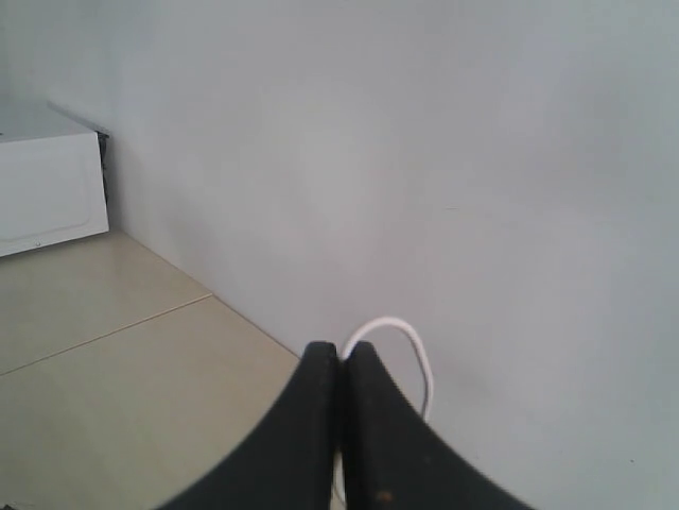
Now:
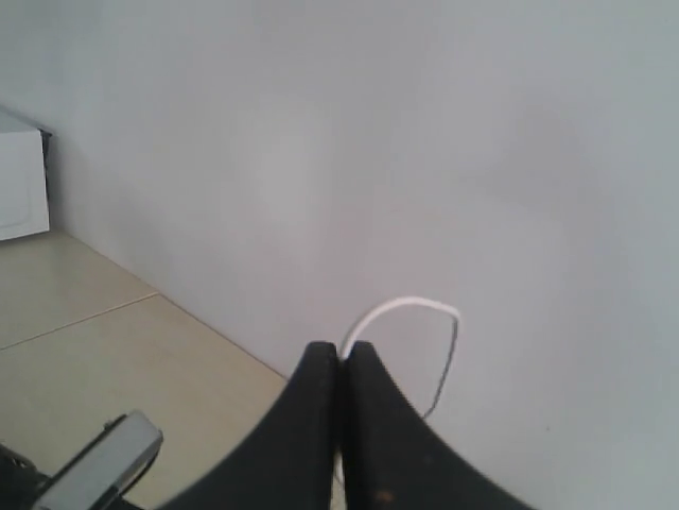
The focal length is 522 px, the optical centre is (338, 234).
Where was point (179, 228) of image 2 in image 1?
[231, 230]
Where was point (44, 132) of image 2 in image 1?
[100, 133]
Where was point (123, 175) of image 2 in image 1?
[176, 177]
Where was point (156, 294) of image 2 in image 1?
[209, 296]
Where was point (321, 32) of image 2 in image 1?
[375, 22]
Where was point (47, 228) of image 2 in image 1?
[106, 229]
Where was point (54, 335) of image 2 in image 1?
[111, 337]
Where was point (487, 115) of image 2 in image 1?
[565, 108]
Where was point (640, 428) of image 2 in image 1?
out of view
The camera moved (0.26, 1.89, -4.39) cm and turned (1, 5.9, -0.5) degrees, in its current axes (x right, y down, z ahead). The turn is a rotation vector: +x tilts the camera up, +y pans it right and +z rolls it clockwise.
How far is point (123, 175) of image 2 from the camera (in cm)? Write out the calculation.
Match in image 1: (176, 177)
Lens distortion: small
Without the rotation = (176, 177) rotated by (-1, -5.9, 0.5) degrees = (116, 182)
Shift in x = 116 - 123 = -7 px, too small to triangulate
Depth ≈ 106.7 cm
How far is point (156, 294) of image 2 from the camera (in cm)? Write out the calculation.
Match in image 1: (209, 296)
Lens distortion: small
Without the rotation = (209, 296) rotated by (-1, -5.9, 0.5) degrees = (149, 306)
Shift in y = 306 - 294 = 12 px
Pixels from centre = 306 - 234 = 72 px
Depth = (focal length · move down - pixels from centre · move ahead) / shift = (522 · 1.89 - 72 · (-4.39)) / 12 = (986.58 - (-316.08)) / 12 = 1302.66 / 12 = 108.6 cm
